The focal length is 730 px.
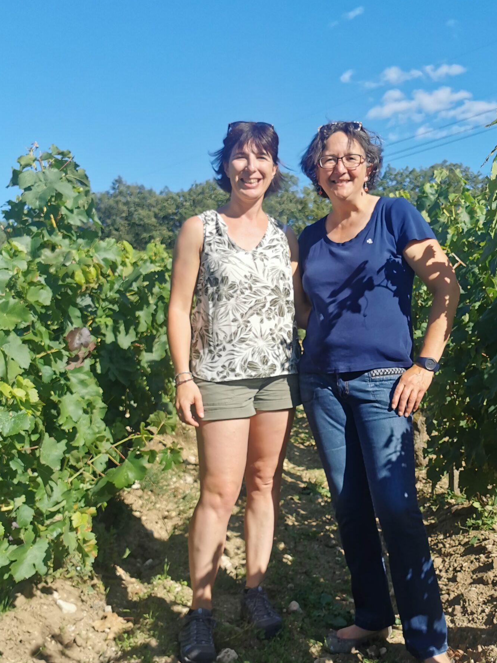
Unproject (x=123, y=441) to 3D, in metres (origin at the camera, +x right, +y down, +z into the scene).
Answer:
(-0.55, 0.49, 3.30)

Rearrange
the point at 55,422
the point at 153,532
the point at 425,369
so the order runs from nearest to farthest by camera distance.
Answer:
the point at 425,369 < the point at 55,422 < the point at 153,532

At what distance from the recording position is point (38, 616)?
3062mm

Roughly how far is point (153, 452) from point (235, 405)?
82 cm

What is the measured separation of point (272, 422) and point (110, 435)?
94 centimetres

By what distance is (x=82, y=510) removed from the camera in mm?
3210

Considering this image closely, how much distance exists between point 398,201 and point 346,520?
1175 mm

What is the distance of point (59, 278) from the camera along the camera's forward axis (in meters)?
3.46

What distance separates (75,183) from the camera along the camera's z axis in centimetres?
417

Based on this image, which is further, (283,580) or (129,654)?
(283,580)

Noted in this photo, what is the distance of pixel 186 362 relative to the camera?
2.66 meters

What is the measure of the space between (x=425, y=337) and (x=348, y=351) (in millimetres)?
273

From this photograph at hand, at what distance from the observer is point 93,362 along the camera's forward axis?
367 centimetres

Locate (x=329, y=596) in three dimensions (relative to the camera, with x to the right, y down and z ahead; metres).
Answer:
(0.37, 1.21, 3.30)

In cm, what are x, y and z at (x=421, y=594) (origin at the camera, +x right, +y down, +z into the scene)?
(60, 91, 249)

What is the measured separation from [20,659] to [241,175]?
199 cm

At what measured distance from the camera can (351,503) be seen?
2668 mm

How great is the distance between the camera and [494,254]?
10.1ft

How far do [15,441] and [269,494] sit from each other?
0.98 metres

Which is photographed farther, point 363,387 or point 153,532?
point 153,532

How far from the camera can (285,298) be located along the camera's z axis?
2736mm

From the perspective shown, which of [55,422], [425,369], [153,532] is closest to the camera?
[425,369]

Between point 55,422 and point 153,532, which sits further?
point 153,532
